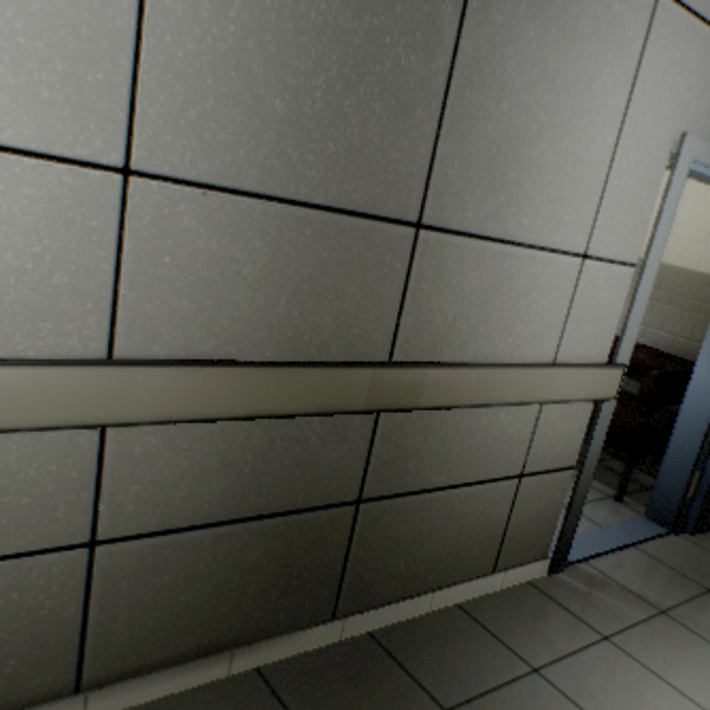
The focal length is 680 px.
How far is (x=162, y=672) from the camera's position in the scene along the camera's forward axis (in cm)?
217

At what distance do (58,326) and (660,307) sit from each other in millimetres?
4626

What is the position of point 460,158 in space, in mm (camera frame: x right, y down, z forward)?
(354, -634, 2244)

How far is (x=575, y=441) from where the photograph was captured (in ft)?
10.4

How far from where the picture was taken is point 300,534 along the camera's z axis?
7.72 ft

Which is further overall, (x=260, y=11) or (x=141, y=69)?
(x=260, y=11)

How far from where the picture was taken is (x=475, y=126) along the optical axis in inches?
88.1

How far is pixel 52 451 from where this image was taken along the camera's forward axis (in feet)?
5.88

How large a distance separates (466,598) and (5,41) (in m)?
2.62

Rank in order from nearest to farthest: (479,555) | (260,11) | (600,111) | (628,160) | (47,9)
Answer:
(47,9), (260,11), (600,111), (628,160), (479,555)

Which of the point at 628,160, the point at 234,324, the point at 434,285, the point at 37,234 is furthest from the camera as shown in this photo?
the point at 628,160

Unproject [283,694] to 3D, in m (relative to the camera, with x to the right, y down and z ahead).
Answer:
(-0.24, 1.17, 2.29)

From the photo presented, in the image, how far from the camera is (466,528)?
2.89m

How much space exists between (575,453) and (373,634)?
1.30 metres

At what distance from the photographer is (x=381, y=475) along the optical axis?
2.49 meters

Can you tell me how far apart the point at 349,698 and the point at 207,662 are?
506 millimetres

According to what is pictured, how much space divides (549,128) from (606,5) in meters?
0.46

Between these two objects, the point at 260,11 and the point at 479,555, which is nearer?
the point at 260,11

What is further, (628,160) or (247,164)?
(628,160)

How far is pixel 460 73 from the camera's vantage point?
2.14 metres

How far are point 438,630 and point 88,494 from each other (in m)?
1.60

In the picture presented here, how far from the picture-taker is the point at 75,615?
1.96 metres

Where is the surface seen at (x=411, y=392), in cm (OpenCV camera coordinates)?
(21, 14, 237)
